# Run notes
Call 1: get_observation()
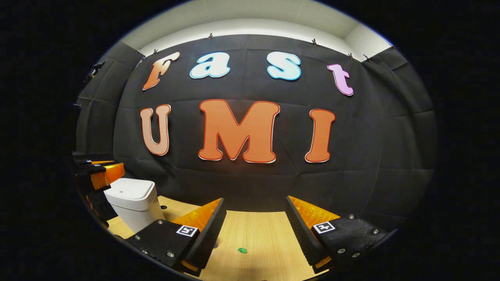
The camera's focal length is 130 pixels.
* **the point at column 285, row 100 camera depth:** 50.7 centimetres.
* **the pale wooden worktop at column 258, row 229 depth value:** 45.6 centimetres.
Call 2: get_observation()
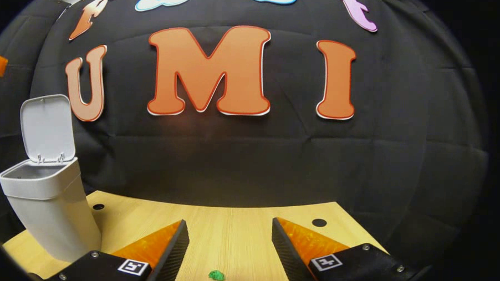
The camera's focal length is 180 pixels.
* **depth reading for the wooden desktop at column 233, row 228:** 46.8 centimetres.
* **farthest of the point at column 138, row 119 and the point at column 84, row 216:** The point at column 138, row 119.
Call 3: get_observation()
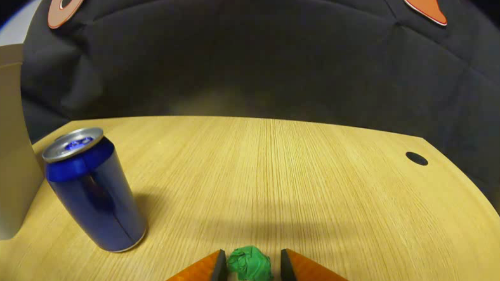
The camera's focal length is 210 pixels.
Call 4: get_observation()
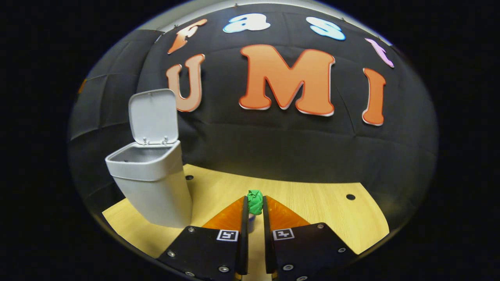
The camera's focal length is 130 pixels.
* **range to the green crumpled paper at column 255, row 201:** 12.8 centimetres.
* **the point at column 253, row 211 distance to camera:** 11.9 centimetres.
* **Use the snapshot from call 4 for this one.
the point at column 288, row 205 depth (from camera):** 40.3 centimetres.
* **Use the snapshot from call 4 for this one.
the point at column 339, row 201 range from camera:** 37.6 centimetres.
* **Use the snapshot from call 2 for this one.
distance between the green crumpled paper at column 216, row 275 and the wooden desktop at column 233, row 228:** 20.1 centimetres.
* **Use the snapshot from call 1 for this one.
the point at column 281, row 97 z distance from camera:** 50.7 centimetres.
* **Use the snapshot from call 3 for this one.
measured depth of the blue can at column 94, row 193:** 9.7 centimetres.
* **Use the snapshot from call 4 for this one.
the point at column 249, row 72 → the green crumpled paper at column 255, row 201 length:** 44.2 centimetres.
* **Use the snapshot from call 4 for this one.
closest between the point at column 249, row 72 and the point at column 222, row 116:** The point at column 249, row 72.
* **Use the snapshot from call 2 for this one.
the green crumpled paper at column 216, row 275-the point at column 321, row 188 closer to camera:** The green crumpled paper at column 216, row 275.
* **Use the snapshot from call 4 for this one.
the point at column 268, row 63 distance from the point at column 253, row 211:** 46.4 centimetres.
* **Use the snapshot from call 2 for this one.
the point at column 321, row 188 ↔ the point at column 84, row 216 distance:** 72.4 centimetres.
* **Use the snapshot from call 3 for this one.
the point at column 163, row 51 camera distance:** 33.6 centimetres.
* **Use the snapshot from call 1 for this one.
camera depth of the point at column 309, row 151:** 52.8 centimetres.
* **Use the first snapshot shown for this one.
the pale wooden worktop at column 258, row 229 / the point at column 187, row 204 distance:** 45.4 centimetres.
